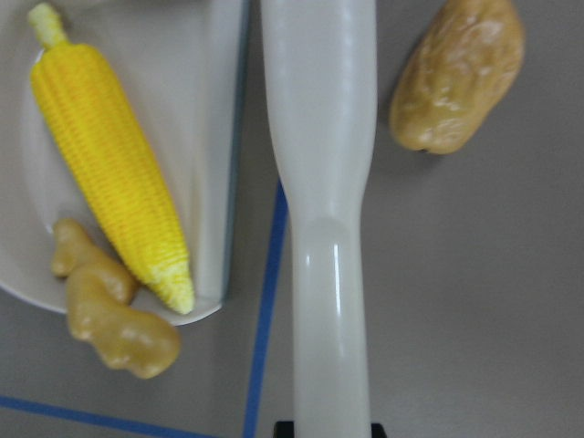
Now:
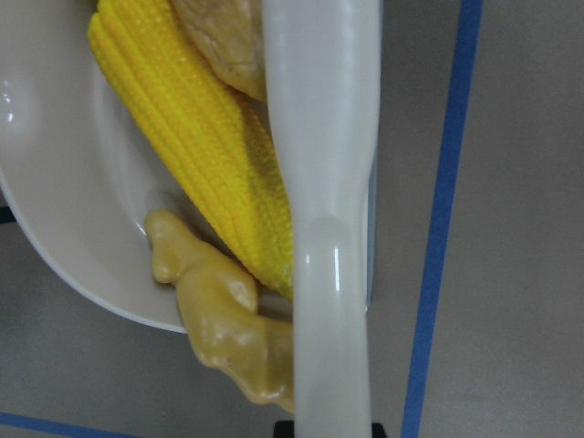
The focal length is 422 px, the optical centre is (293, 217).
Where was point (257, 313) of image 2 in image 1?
[125, 304]
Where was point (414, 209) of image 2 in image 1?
[257, 232]
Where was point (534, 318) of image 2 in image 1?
hidden
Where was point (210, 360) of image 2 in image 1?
[80, 335]
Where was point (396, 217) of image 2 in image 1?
[244, 237]
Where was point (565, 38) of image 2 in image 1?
hidden
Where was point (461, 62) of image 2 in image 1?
hidden
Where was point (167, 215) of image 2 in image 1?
[69, 224]
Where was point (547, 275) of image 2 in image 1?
hidden
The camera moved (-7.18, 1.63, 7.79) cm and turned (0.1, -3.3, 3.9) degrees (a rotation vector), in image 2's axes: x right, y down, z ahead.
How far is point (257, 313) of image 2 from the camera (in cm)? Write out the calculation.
In image 1: (125, 304)
Lens distortion: small
With the camera's turn undone = (125, 304) rotated by (-0.1, 3.3, -3.9) degrees = (159, 313)
Parallax in x = 159 - 257 = -98 px
Pixels from centre = 159 - 293 = -134 px
Depth = (focal length * move right - pixels from centre * move ahead) / parallax = (422 * (-7.18) - (-134) * 7.79) / (-98) = (-3029.96 - (-1043.86)) / (-98) = -1986.1 / (-98) = 20.3 cm
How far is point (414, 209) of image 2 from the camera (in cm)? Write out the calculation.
In image 1: (257, 232)
Lens distortion: small
With the camera's turn undone = (257, 232) rotated by (-0.1, 3.3, -3.9) degrees = (282, 234)
Parallax in x = 282 - 414 = -132 px
Pixels from centre = 282 - 293 = -11 px
Depth = (focal length * move right - pixels from centre * move ahead) / parallax = (422 * (-7.18) - (-11) * 7.79) / (-132) = (-3029.96 - (-85.69)) / (-132) = -2944.27 / (-132) = 22.3 cm
